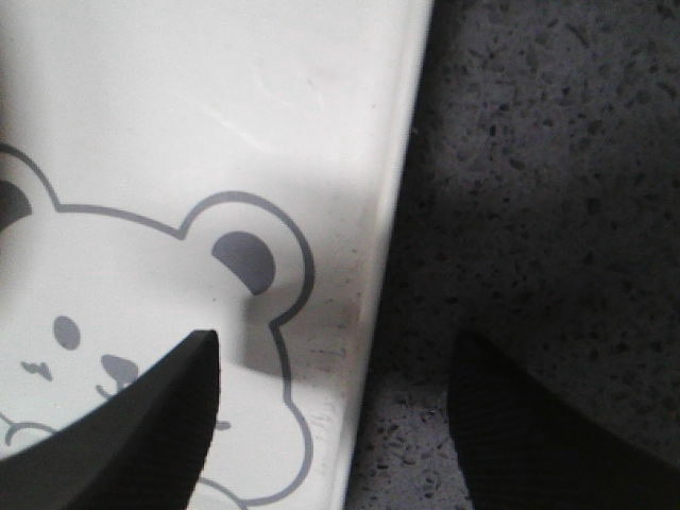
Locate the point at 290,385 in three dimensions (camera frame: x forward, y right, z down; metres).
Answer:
(0.138, -0.012, 0.039)

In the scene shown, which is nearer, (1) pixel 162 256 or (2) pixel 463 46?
(2) pixel 463 46

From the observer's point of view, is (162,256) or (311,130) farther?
(162,256)

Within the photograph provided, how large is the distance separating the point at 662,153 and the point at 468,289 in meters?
0.044

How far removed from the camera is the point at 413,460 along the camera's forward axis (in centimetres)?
13.5

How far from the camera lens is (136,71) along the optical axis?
121 mm

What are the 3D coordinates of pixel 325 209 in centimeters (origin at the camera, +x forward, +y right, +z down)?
(11.9, -0.3, -0.6)

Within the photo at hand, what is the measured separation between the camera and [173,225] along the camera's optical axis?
132 millimetres

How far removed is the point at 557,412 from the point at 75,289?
0.125 m

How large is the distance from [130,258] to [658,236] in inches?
4.74

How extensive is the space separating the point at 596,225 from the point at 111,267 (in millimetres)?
117

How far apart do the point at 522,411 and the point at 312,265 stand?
57mm

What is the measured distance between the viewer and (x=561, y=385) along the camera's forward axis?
11.4cm

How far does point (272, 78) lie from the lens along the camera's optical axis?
0.113 metres

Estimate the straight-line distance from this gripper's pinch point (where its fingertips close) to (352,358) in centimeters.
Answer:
1.0

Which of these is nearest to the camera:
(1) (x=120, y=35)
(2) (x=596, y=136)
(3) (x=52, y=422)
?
(2) (x=596, y=136)

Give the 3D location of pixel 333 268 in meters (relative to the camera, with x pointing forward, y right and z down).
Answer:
(0.123, -0.001, 0.008)

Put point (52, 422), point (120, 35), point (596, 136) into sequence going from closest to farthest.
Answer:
point (596, 136), point (120, 35), point (52, 422)

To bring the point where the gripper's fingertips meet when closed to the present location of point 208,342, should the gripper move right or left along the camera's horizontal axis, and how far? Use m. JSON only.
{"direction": "left", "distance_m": 0.026}

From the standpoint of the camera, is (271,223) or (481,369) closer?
(481,369)

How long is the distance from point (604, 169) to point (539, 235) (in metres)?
0.017

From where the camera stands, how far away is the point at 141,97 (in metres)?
0.123

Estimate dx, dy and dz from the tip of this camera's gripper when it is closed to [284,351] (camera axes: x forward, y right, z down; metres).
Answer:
(0.014, -0.014, -0.001)

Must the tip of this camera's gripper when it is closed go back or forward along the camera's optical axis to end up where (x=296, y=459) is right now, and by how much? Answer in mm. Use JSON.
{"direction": "forward", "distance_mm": 25}

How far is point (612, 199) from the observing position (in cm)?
9.9

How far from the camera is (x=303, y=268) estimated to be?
12.6cm

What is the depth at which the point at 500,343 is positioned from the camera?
0.116 meters
